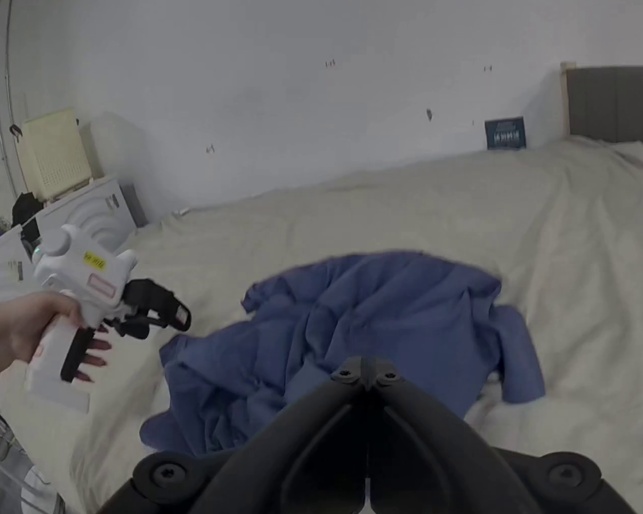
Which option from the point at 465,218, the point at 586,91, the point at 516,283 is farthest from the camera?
the point at 586,91

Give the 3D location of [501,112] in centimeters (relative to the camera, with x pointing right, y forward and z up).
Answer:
(70.0, 87.8, 56.9)

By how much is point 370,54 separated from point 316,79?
23.1cm

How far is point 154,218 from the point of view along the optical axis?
152.1 centimetres

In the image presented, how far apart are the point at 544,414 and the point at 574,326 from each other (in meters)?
0.119

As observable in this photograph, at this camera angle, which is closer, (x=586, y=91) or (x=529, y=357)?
(x=529, y=357)

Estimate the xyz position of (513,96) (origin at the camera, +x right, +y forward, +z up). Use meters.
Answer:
(0.740, 0.829, 0.632)

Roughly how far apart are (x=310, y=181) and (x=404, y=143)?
0.426 metres

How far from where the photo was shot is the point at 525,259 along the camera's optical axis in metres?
0.344

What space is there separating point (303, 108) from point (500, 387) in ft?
3.720

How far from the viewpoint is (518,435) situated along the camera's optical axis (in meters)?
0.175

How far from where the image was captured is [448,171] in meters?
0.781

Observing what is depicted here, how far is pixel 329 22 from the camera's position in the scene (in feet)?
2.816

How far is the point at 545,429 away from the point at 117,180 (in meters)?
2.032

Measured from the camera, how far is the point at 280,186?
1.247 metres

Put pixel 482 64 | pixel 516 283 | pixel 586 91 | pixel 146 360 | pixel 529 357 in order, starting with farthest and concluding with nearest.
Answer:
pixel 482 64
pixel 586 91
pixel 146 360
pixel 516 283
pixel 529 357

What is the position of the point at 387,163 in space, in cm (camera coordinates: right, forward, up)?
(26.1, 109.5, 37.9)

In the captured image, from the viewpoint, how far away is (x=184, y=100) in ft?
3.720

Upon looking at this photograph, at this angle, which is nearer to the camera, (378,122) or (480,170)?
(480,170)

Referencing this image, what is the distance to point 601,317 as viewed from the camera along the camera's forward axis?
215 mm

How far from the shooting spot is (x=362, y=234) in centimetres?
57.3

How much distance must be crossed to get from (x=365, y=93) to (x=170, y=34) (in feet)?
3.300
